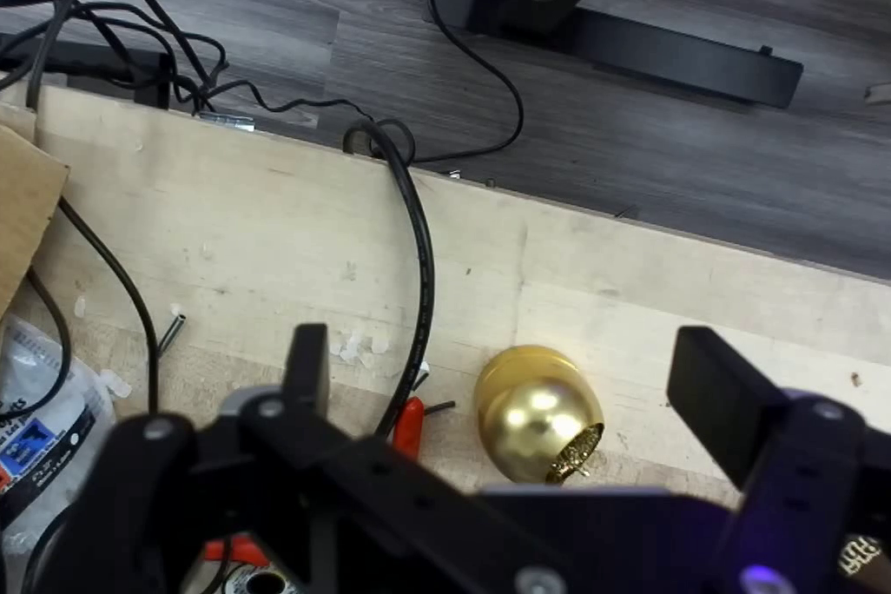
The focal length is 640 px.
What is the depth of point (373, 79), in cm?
123.1
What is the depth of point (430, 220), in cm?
37.1
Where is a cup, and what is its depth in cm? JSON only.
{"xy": [861, 556], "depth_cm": 35.4}
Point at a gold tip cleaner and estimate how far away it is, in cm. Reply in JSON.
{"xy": [539, 417], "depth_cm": 31.9}
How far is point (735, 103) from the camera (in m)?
1.216
